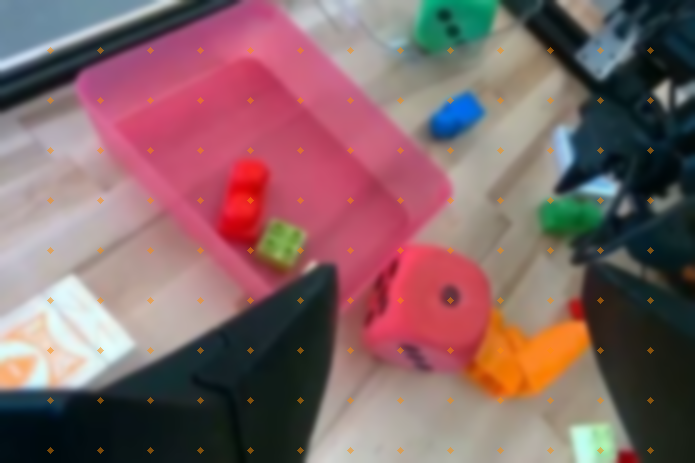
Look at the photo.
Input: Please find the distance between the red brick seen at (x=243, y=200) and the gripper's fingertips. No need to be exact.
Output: 13 inches.
